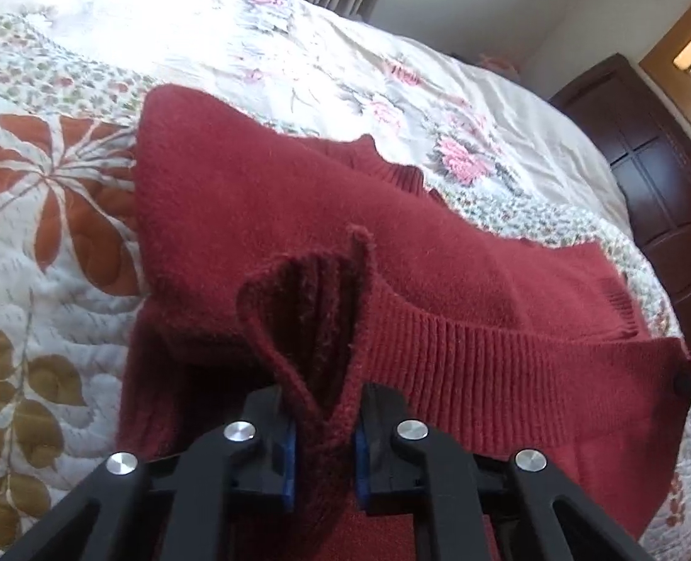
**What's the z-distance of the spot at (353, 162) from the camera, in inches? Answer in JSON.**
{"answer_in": 13.3}

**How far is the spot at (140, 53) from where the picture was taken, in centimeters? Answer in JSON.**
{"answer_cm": 55.3}

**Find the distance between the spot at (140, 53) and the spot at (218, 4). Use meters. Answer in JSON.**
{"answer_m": 0.314}

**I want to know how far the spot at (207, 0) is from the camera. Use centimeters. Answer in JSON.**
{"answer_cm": 71.5}

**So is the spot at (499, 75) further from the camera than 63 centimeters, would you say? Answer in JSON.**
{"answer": true}

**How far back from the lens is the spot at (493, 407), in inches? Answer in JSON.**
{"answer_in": 7.5}

